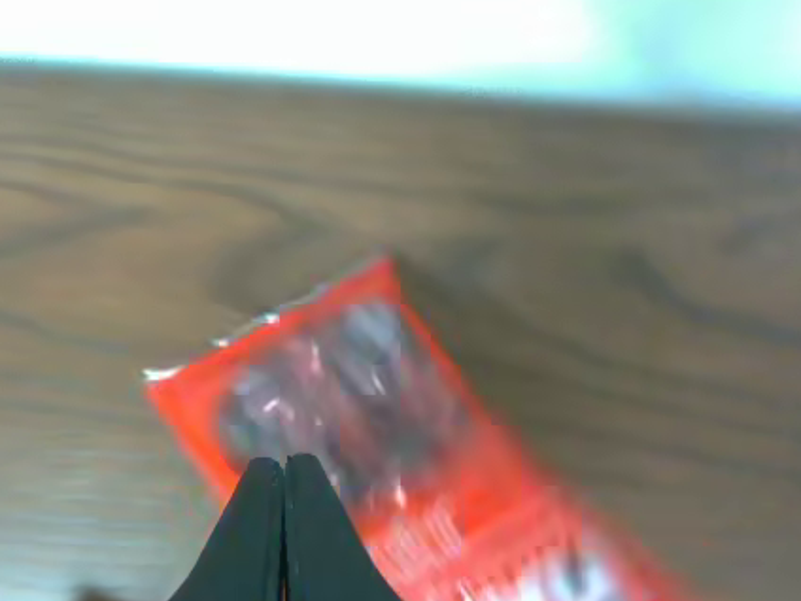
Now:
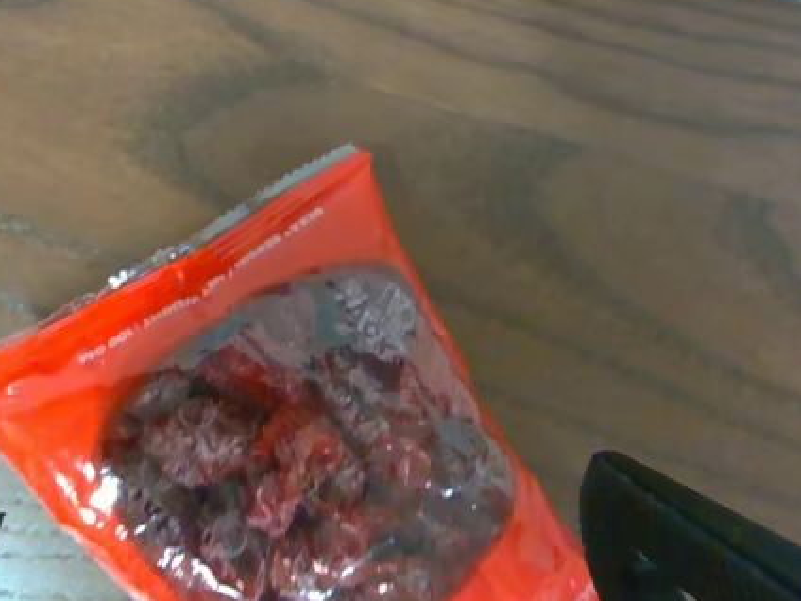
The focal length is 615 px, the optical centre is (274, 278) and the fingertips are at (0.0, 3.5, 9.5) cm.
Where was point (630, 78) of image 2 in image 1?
[526, 186]
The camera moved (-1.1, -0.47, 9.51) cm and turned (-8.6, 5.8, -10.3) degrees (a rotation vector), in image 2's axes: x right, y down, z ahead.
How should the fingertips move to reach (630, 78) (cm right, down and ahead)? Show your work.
Same point in image 1: (526, 186)
Lens distortion: small
With the camera's turn undone = (526, 186) rotated by (8.6, -5.8, 10.3) degrees = (482, 136)
Shift in x = 482 - 630 = -148 px
Pixels from centre = 482 - 274 = 208 px
Depth = (focal length * move right - pixels from centre * move ahead) / shift = (615 * (-1.1) - 208 * 9.51) / (-148) = (-676.5 - 1978.08) / (-148) = -2654.58 / (-148) = 17.9 cm
Right of the camera = (x - centre x) * depth / focal length = (630 - 274) * 17.9 / 615 = 10.4 cm
Down from the camera = (y - centre y) * depth / focal length = (78 - 278) * 17.9 / 615 = -5.8 cm
Offset = (right, down, depth) - fingertips = (10.4, -5.8, 17.9) - (0.0, 3.5, 9.5) = (10.4, -9.3, 8.4) cm
Is that point where the fingertips would close? no
